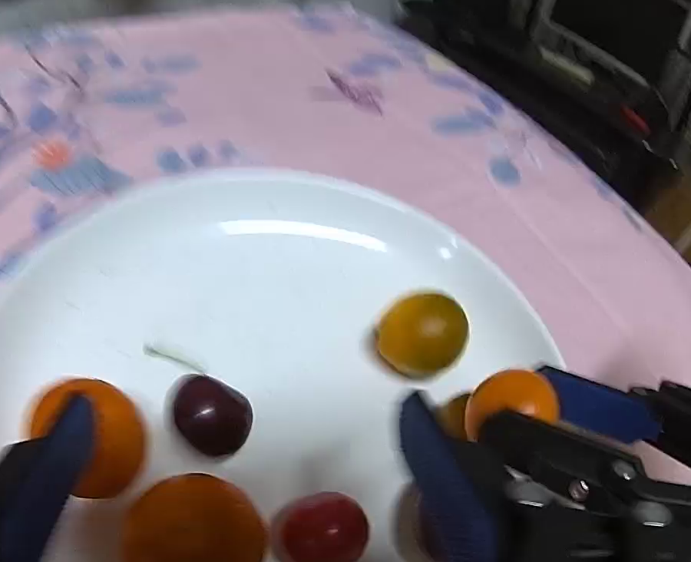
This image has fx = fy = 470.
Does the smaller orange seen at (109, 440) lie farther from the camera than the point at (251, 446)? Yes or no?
No.
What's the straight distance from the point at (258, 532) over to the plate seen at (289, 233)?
15.6cm or so.
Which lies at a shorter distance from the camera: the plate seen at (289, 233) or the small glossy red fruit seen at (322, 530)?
Pretty sure it's the small glossy red fruit.
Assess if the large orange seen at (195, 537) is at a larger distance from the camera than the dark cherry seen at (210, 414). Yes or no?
No.
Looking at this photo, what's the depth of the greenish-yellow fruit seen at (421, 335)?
That's 19.4cm.
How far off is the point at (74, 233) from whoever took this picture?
I'd say 18.9cm.
